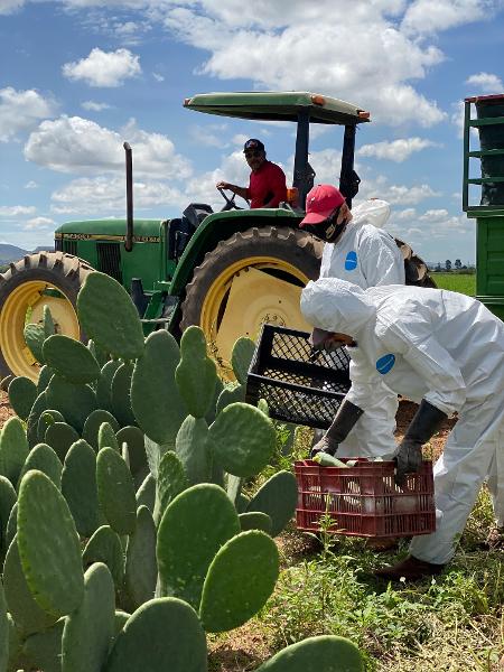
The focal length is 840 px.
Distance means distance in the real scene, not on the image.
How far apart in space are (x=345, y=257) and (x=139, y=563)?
230 cm

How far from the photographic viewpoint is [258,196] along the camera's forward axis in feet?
19.6

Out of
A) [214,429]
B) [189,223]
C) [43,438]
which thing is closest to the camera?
[214,429]

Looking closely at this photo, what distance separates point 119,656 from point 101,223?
22.5 ft

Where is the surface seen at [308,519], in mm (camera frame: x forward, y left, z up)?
(3154, -213, -690)

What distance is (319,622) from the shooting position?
2.58 m

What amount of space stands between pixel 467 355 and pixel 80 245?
5891 millimetres

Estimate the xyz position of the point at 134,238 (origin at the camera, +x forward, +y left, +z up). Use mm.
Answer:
(7805, 1091, 914)

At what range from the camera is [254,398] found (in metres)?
4.26

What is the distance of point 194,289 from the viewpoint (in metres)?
5.84

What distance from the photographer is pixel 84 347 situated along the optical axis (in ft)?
11.0

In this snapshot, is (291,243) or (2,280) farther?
(2,280)

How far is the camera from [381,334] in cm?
306

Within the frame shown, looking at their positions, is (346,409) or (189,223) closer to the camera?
(346,409)

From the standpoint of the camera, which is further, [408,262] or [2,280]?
[2,280]

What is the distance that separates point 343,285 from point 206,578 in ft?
5.67

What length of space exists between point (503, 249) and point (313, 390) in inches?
77.6

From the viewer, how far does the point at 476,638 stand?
8.48 ft

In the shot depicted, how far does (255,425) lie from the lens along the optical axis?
2.43 metres

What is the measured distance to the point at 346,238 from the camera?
4207 millimetres

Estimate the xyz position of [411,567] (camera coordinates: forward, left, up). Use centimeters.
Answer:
(313, -60, -86)

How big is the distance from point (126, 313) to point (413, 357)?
1042 mm

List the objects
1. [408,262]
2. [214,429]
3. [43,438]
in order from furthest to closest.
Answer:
[408,262], [43,438], [214,429]
